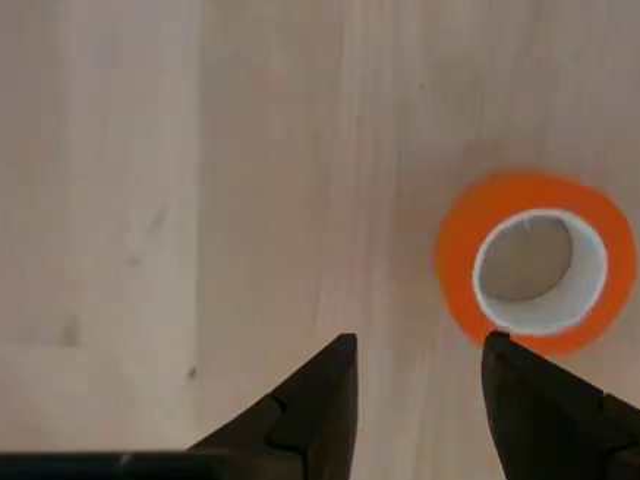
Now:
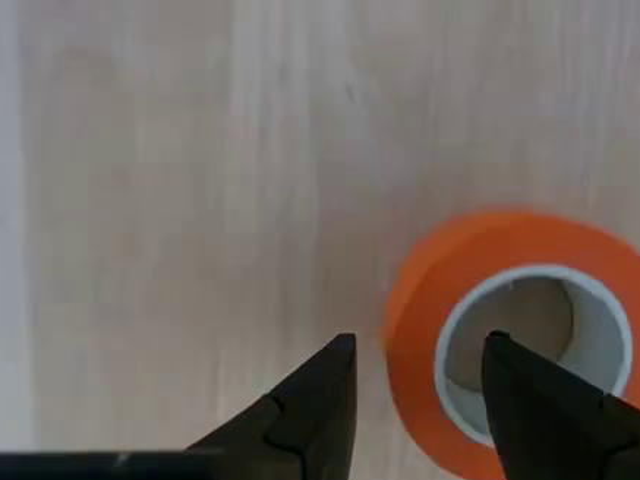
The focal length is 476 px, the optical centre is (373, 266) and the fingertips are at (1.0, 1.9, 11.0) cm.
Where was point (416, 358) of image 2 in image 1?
[459, 276]
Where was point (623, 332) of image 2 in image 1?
[601, 257]
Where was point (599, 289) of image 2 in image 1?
[587, 227]
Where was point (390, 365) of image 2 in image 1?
[441, 279]
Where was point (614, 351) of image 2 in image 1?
[596, 271]
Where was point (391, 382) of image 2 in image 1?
[442, 289]
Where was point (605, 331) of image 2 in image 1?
[591, 256]
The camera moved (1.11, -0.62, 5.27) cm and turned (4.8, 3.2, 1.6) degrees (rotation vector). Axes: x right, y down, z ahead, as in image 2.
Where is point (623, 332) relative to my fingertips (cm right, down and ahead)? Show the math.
In image 1: (601, 257)
Lens distortion: small
With the camera's turn undone = (601, 257) rotated by (-4.8, -3.2, -1.6) degrees = (570, 291)
Shift in x = 570 - 623 = -53 px
Pixels from centre = 570 - 373 = 197 px
Depth = (focal length · move right - pixels from centre · move ahead) / shift = (476 · 1.11 - 197 · 5.27) / (-53) = (528.36 - 1038.19) / (-53) = -509.83 / (-53) = 9.6 cm
Right of the camera = (x - centre x) · depth / focal length = (623 - 373) · 9.6 / 476 = 5.0 cm
Down from the camera = (y - centre y) · depth / focal length = (332 - 266) · 9.6 / 476 = 1.3 cm
Offset = (right, down, depth) - fingertips = (5.0, 1.3, 9.6) - (1.0, 1.9, 11.0) = (4.0, -0.6, -1.4) cm
Would closing now pinch that exact spot? maybe
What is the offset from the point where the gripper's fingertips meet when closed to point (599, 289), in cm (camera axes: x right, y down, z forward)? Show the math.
In image 1: (587, 227)
Lens distortion: small
With the camera's turn undone = (587, 227) rotated by (-4.8, -3.2, -1.6) degrees = (554, 262)
Shift in x = 554 - 599 = -45 px
Pixels from centre = 554 - 373 = 181 px
Depth = (focal length · move right - pixels from centre · move ahead) / shift = (476 · 1.11 - 181 · 5.27) / (-45) = (528.36 - 953.87) / (-45) = -425.51 / (-45) = 9.5 cm
Right of the camera = (x - centre x) · depth / focal length = (599 - 373) · 9.5 / 476 = 4.5 cm
Down from the camera = (y - centre y) · depth / focal length = (289 - 266) · 9.5 / 476 = 0.5 cm
Offset = (right, down, depth) - fingertips = (4.5, 0.5, 9.5) - (1.0, 1.9, 11.0) = (3.5, -1.4, -1.5) cm
Would closing now pinch that exact spot? no
